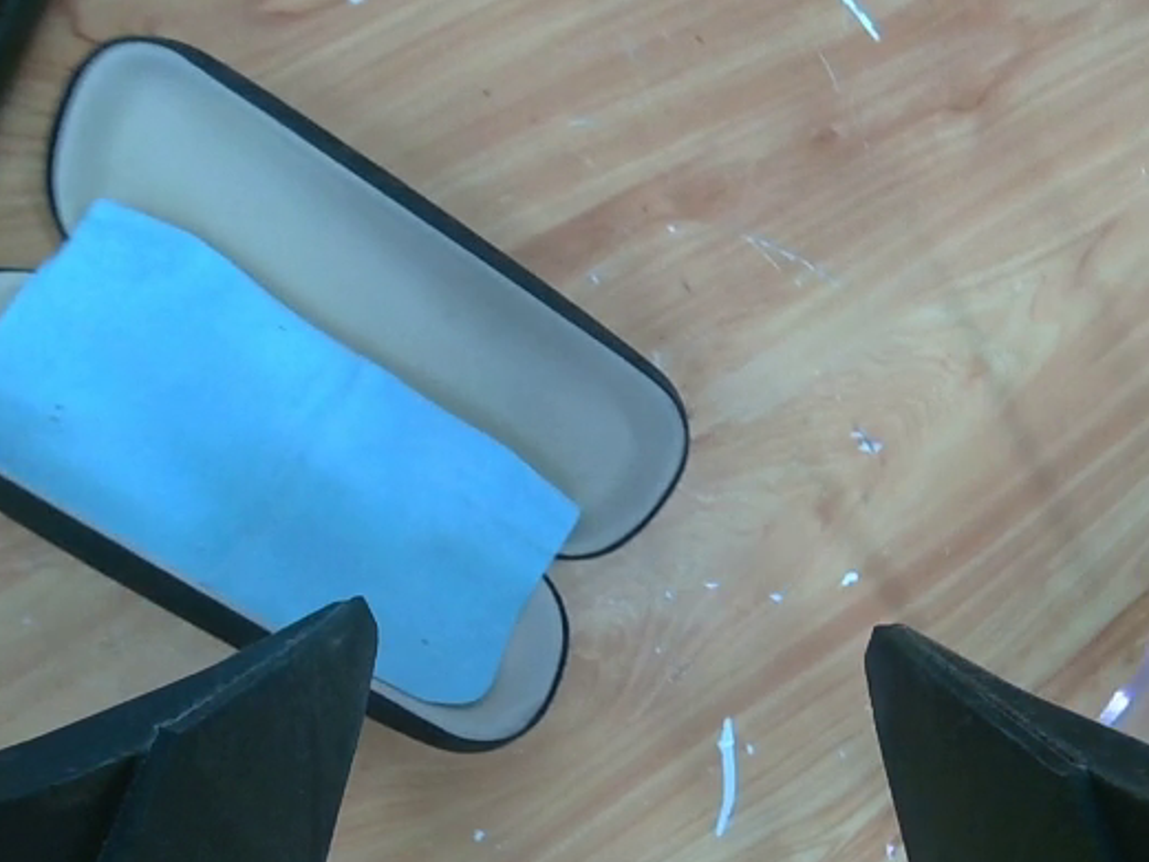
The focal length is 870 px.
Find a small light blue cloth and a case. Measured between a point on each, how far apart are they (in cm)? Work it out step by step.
Small light blue cloth: pixel (144, 389), depth ~ 19.7 cm
Case: pixel (162, 131), depth ~ 19.1 cm
Offset in the image plane ~ 5.7 cm
Depth offset = 19.7 - 19.1 = 0.6 cm
Distance = sqrt(offset in the image plane**2 + depth offset**2) = sqrt(5.7**2 + 0.6**2) = 5.7 cm
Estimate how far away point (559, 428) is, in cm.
22.4
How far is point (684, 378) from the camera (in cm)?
25.6
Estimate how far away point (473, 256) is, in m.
0.192
